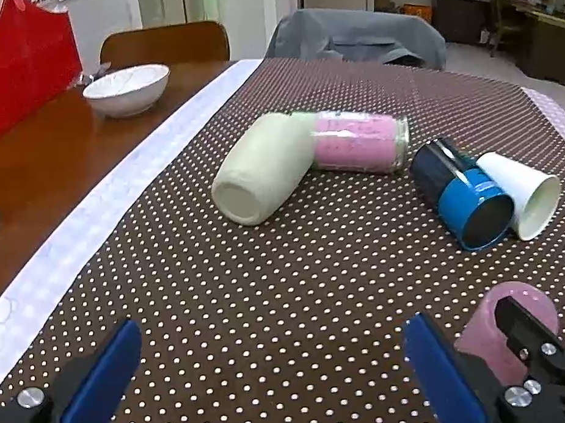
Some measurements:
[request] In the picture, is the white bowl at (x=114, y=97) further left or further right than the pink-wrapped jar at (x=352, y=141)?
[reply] Left.
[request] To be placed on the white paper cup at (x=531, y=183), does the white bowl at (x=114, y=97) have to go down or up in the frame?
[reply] Down.
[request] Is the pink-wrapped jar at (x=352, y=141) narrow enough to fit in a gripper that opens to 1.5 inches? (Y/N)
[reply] N.
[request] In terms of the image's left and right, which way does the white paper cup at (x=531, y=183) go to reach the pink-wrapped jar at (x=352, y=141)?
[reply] Left.
